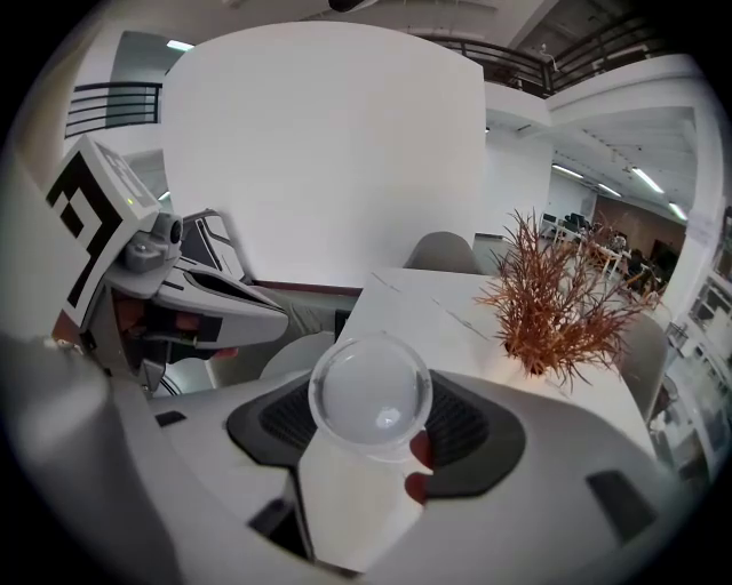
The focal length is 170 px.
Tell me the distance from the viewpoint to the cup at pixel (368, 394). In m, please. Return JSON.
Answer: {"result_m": 0.08}
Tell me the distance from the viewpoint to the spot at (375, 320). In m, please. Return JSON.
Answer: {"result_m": 0.40}
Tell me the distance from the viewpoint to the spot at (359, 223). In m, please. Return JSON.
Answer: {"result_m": 1.39}
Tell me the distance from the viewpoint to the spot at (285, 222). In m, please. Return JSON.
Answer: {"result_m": 1.49}
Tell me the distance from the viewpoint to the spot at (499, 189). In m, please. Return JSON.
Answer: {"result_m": 2.71}
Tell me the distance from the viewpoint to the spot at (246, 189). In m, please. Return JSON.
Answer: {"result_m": 1.34}
